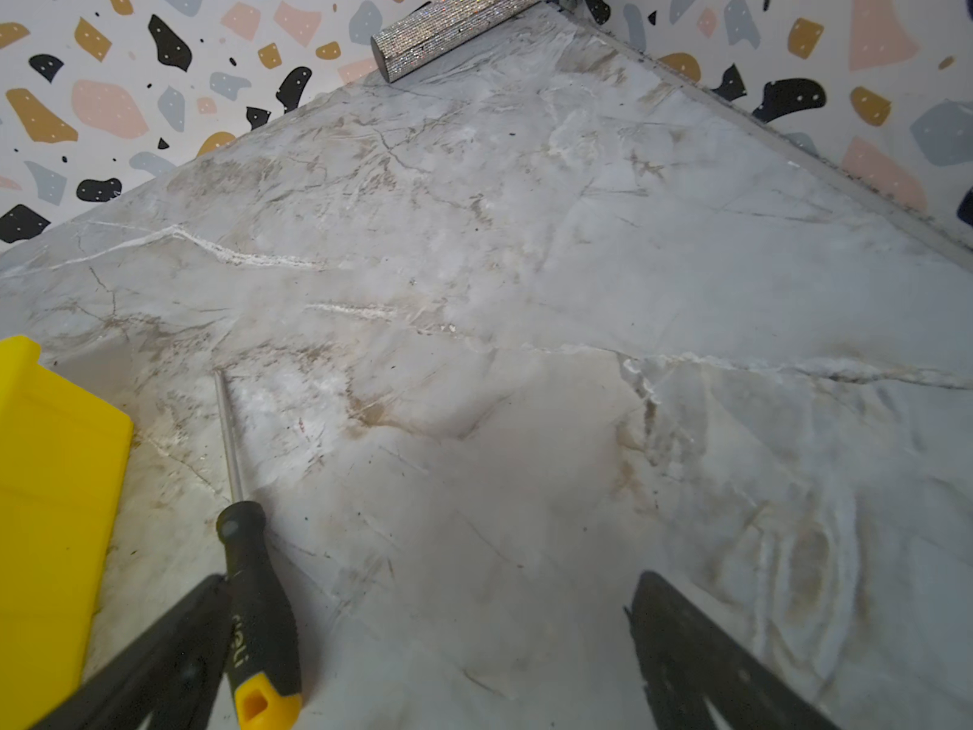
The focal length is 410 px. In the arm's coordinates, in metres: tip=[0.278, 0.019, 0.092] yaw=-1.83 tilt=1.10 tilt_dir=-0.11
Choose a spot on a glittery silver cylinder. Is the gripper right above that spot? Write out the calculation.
Glittery silver cylinder: pixel (431, 31)
Spot straight below the gripper: (486, 623)
Gap right in the picture ≈ -0.008 m
Gap up in the picture ≈ 0.440 m
Picture right, in the arm's axes = (cos(yaw), sin(yaw)) = (cos(-1.83), sin(-1.83)) = (-0.256, -0.967)
Picture up, in the arm's axes = (-sin(yaw), cos(yaw)) = (0.967, -0.256)
Move = gap right × picture right + gap up × picture up = -0.008 × (-0.256, -0.967) + 0.440 × (0.967, -0.256) = (0.428, -0.105) m
Target = tip + move = (0.278, 0.019) + (0.428, -0.105) = (0.706, -0.086) m
Length of the move = √(0.428² + (-0.105)²) = 0.441 m
Lined up (within 0.02 m)? 0.441 ≥ 0.02, so no
